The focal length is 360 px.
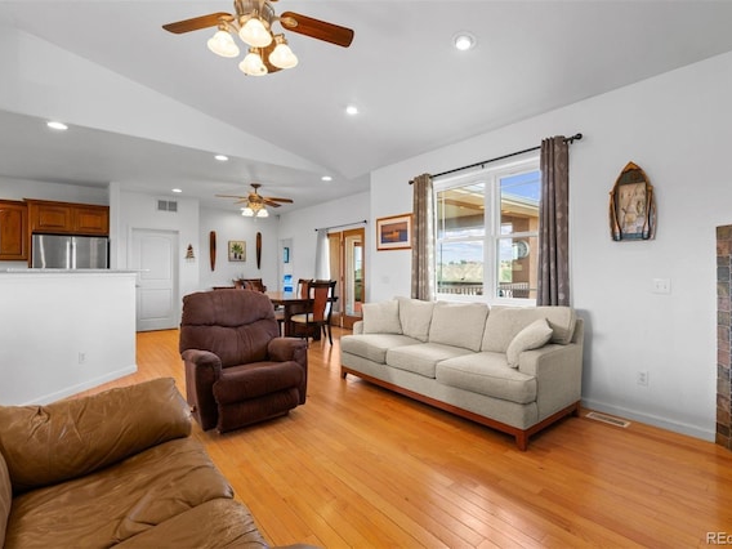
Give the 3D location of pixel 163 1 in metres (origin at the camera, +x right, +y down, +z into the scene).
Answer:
(-1.65, -2.22, 2.96)

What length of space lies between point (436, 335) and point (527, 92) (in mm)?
2419

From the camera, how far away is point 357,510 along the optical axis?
1.84 meters

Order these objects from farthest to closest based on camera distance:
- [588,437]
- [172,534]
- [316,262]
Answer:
[316,262]
[588,437]
[172,534]

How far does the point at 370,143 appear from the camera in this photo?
14.8 ft

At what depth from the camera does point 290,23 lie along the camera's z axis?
81.4 inches

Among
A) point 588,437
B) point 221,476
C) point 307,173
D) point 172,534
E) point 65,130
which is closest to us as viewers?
point 172,534

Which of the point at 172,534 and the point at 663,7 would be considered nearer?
the point at 172,534

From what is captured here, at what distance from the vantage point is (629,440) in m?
2.50

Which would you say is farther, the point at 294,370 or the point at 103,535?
the point at 294,370

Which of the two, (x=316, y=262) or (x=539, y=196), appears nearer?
(x=539, y=196)

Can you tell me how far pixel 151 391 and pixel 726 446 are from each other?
3557mm

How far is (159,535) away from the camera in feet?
3.44

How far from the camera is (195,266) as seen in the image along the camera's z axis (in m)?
7.57

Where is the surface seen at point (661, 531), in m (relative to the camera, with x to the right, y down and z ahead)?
(1.40, 1.21, 1.63)

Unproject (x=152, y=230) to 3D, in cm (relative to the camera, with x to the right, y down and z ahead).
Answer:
(-416, -87, 711)

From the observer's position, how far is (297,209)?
865 cm

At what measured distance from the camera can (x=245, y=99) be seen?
4097 millimetres

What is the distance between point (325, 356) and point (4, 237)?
543cm

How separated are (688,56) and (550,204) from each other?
1331mm

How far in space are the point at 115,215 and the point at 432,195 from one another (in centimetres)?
563

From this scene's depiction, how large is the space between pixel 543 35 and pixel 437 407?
9.95ft

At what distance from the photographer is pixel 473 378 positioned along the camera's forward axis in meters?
2.66
